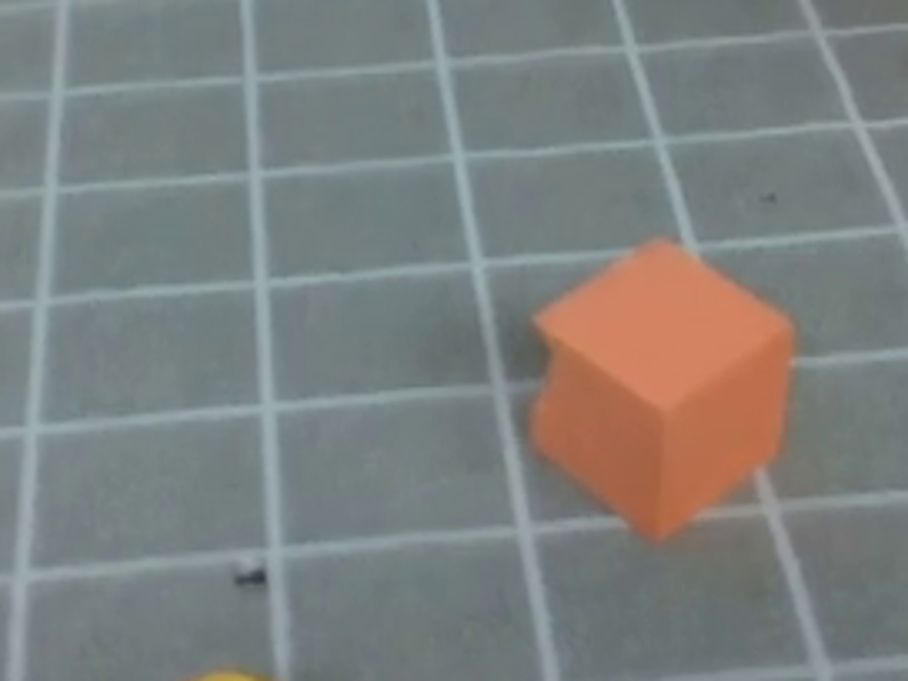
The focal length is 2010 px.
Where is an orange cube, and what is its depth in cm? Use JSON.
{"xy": [665, 388], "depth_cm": 37.3}
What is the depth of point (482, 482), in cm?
40.8
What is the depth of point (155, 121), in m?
0.506
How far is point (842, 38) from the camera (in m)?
0.524
